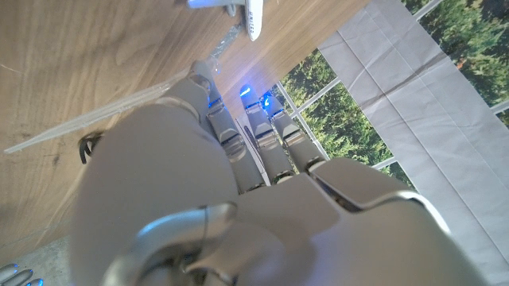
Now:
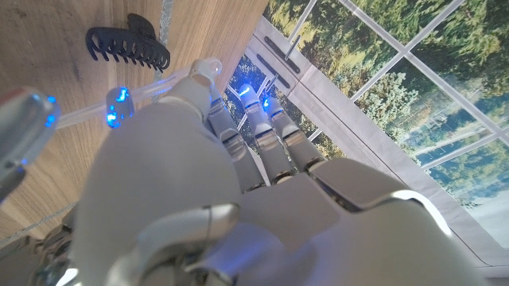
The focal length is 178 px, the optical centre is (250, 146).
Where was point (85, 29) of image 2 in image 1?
[83, 137]
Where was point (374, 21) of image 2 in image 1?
[326, 154]
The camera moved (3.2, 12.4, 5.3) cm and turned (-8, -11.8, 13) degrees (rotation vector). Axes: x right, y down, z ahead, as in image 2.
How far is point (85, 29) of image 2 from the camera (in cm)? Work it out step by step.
Same point in image 1: (83, 137)
Lens distortion: small, but non-square pixels can throw off triangulation
Depth by eye ≈ 21.3 cm
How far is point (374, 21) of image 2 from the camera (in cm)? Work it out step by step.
Same point in image 1: (326, 154)
Lens distortion: small, but non-square pixels can throw off triangulation
Depth by eye ≈ 33.6 cm
